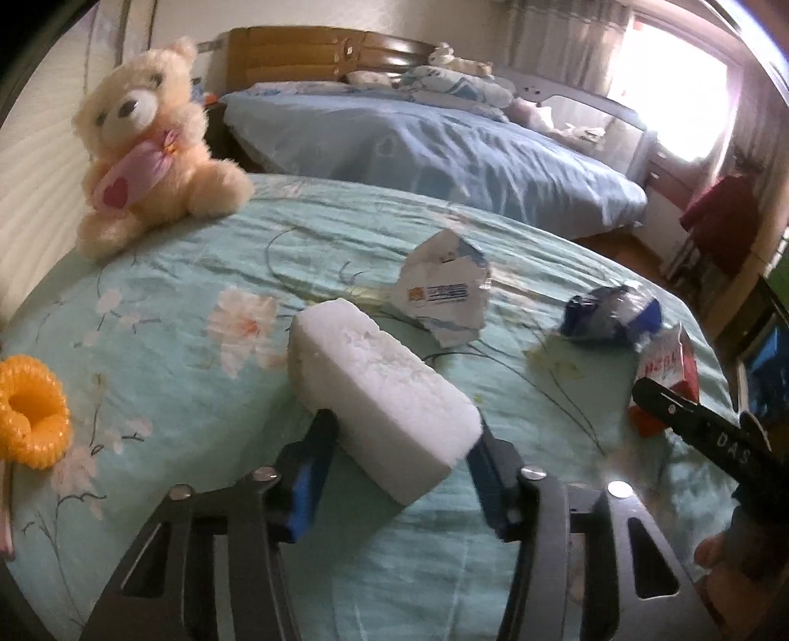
1. With the gripper opened to 9 centimetres, will the white paper wrapper fit between the fingers? True or false?
true
2. How much distance separates the camera from the green floral bedspread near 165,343? Report lengths in centimeters.
14.6 centimetres
3. Which of the blue sheet near 508,170 and the white foam block is at the front, depth-wise?
the white foam block
